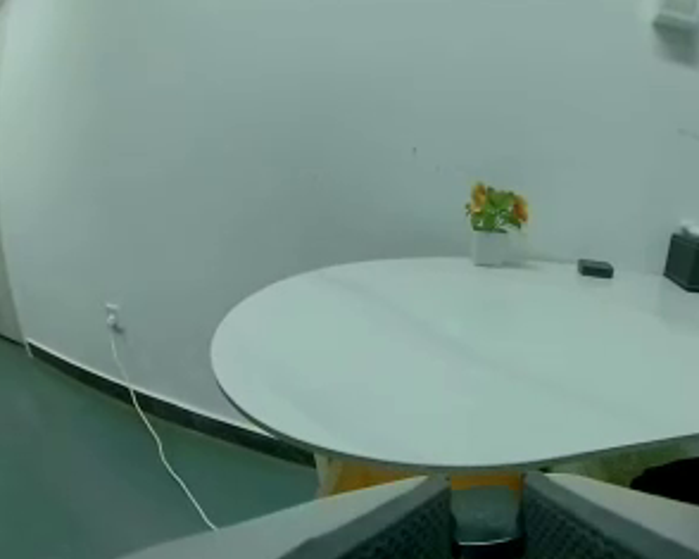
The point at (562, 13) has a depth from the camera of 21.4 in.
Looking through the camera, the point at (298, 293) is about 20.0 in away.
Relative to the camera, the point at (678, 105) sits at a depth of 18.7 in.
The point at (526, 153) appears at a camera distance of 25.3 in.
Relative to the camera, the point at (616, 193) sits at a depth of 22.6 in.
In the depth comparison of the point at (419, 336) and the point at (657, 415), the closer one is the point at (657, 415).
